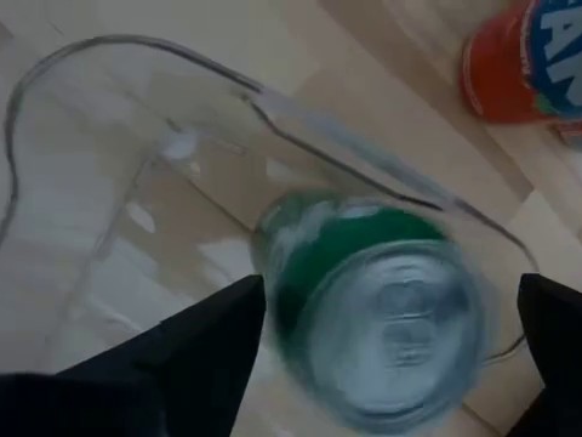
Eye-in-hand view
To help someone find the green soda can near (x=376, y=299), should I tell them to look left of the red can near (x=570, y=60) in the image?
Yes.
Name the side of the green soda can near (x=376, y=299) where the red can near (x=570, y=60) isn't, right or left.
Left.
Were the photo printed and hung upside down on a wall, which of the red can near (x=570, y=60) or the green soda can near (x=376, y=299) would be seen nearer the ceiling?
The green soda can.
